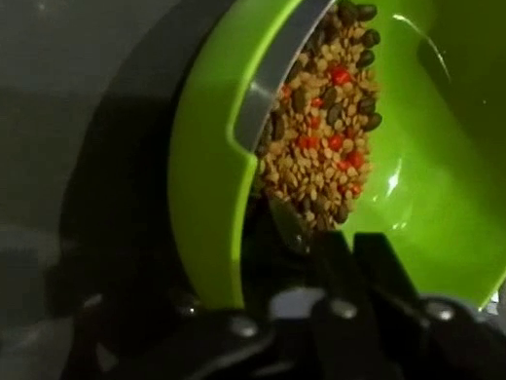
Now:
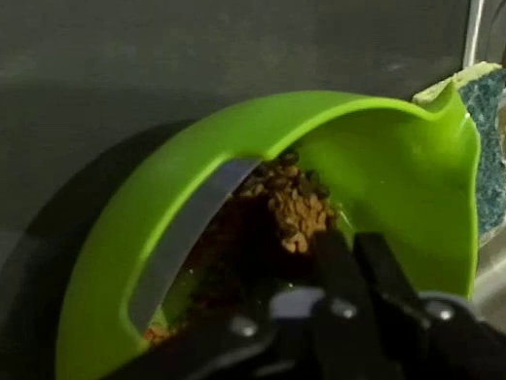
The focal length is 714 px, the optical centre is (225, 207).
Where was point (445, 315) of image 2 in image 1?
on the gripper
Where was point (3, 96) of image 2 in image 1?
out of view
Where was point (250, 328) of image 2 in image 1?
on the gripper
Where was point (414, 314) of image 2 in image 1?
on the gripper
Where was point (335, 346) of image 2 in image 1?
on the gripper
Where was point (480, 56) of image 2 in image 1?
out of view
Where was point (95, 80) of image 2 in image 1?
out of view
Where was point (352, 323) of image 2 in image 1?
on the gripper
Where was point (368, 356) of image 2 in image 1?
on the gripper
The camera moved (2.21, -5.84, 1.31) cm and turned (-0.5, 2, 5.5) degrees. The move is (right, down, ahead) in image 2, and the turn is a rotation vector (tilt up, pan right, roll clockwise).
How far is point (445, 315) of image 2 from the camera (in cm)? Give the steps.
In image 1: it moves with the camera, so can't triangulate
Depth by eye: about 12.7 cm
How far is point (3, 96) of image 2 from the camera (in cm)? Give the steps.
In image 1: out of view, so can't triangulate
Depth by eye: about 24.2 cm
